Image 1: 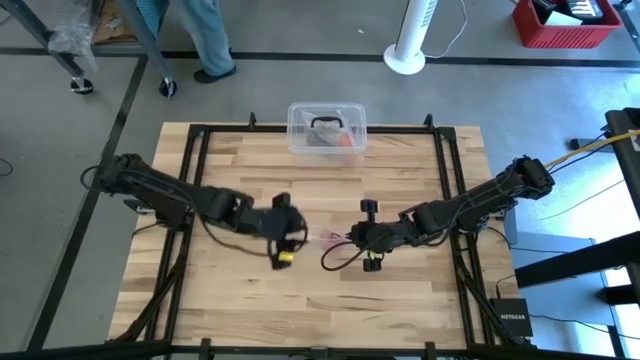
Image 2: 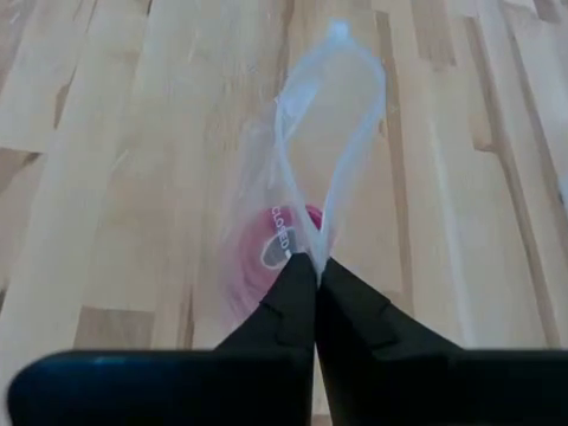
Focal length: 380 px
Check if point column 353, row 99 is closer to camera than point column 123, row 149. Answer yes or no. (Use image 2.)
no
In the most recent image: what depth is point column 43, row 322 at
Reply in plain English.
Depth: 22.4 cm.
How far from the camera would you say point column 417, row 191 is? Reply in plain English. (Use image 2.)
32.7 cm, roughly.
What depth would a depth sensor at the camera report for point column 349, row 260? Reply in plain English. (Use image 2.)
28.7 cm from the camera.
